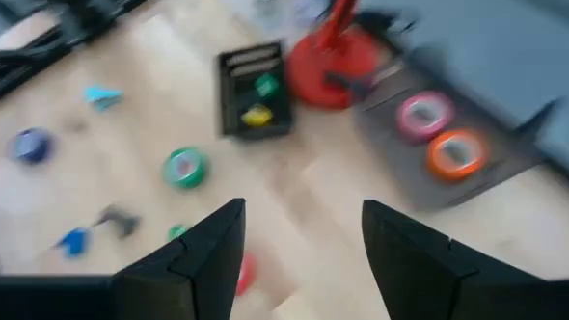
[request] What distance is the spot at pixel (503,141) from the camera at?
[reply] Somewhere near 39.8 centimetres.
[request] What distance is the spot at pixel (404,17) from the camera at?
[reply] Somewhere near 53.0 centimetres.
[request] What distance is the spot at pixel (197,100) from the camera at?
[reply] Somewhere near 54.6 centimetres.
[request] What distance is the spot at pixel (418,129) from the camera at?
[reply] Somewhere near 42.9 centimetres.
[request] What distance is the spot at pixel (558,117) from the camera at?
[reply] Somewhere near 42.5 centimetres.
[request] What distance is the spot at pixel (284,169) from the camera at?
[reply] Somewhere near 47.1 centimetres.
